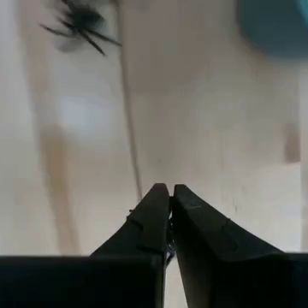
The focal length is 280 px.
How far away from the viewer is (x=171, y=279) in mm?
152

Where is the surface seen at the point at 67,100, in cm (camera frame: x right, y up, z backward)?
(-4.1, 2.5, -12.9)

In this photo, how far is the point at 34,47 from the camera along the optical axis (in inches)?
4.86

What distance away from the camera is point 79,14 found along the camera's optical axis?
12.2 centimetres

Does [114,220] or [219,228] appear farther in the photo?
[114,220]

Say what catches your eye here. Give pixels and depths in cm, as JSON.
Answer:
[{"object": "black spider", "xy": [79, 21], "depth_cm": 12.2}]

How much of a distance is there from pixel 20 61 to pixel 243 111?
0.108 metres

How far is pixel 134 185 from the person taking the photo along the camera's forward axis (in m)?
0.140

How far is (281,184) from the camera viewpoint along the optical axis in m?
0.149

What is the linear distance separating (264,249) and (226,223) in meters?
0.015

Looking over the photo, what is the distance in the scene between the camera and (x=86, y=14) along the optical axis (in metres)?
0.122

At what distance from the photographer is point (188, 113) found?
0.448ft

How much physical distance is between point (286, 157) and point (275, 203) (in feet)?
0.084

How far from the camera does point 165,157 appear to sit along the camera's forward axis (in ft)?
0.457

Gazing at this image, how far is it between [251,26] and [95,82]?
0.256 feet

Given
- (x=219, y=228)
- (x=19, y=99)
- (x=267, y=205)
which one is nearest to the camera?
(x=219, y=228)

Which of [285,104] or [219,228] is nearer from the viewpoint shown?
[219,228]

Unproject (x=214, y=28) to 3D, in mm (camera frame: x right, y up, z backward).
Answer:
(28, 59, -131)
